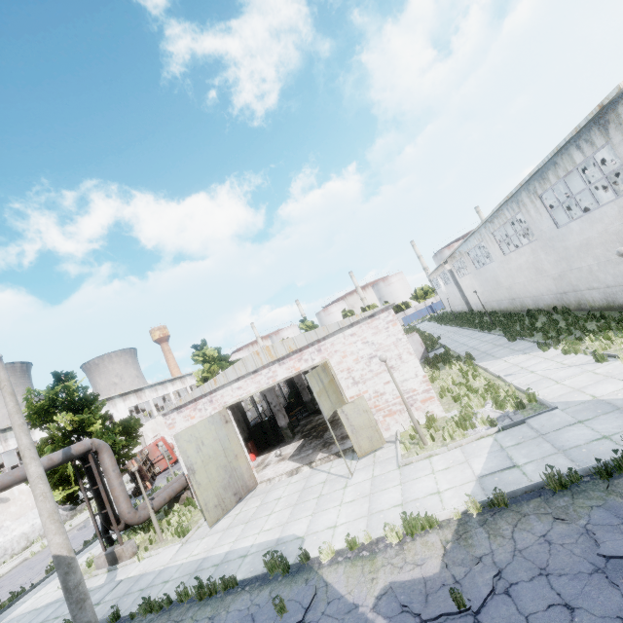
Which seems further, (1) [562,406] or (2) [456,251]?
(2) [456,251]

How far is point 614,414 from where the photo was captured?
7.83 metres

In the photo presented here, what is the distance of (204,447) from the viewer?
44.0 feet

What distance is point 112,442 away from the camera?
16141 millimetres

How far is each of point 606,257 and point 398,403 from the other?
11.9 meters

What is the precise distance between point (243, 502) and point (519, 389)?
12.1 metres

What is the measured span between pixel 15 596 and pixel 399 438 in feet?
63.8

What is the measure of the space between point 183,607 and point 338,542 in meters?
4.52

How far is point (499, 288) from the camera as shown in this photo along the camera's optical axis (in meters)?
28.7

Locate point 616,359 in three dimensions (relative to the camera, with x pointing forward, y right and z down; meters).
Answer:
(10.57, 10.36, 1.64)

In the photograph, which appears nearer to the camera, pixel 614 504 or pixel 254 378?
pixel 614 504

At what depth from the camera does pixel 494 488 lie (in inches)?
261

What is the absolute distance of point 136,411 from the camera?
5803 centimetres

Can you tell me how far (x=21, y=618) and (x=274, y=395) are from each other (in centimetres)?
1381

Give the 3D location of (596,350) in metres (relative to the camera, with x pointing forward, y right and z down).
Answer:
(10.82, 9.89, 1.37)

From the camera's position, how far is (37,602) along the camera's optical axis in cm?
1328

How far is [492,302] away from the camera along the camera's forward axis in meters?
32.5

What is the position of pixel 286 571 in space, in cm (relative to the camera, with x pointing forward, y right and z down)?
(766, -61, 640)

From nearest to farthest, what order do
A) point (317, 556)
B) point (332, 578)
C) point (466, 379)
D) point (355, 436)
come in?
1. point (332, 578)
2. point (317, 556)
3. point (355, 436)
4. point (466, 379)

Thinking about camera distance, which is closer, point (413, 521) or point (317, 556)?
point (413, 521)

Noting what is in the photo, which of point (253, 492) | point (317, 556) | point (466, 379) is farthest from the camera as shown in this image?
point (466, 379)

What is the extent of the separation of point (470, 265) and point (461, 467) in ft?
96.5

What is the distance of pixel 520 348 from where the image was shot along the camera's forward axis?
16875 millimetres
